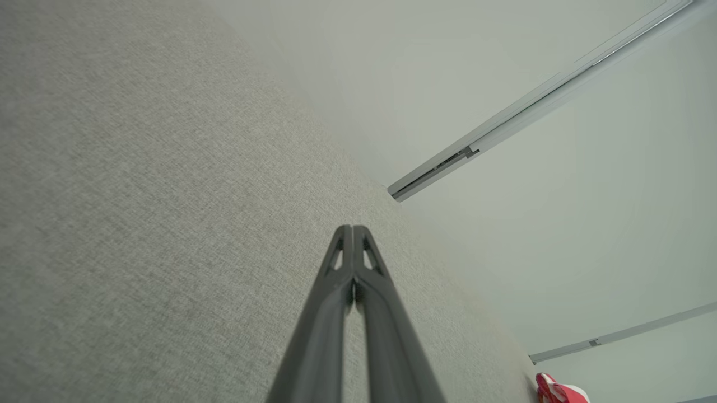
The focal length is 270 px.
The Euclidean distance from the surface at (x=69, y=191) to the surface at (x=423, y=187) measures 77.4 cm.
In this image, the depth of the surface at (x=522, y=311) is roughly 105.3 cm.
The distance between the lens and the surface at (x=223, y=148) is 21.3 cm.
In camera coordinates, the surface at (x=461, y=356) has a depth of 32.1 cm.
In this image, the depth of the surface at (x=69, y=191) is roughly 12.6 cm.
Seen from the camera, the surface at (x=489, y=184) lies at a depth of 78.2 cm.
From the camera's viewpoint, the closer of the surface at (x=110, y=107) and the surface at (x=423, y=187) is the surface at (x=110, y=107).
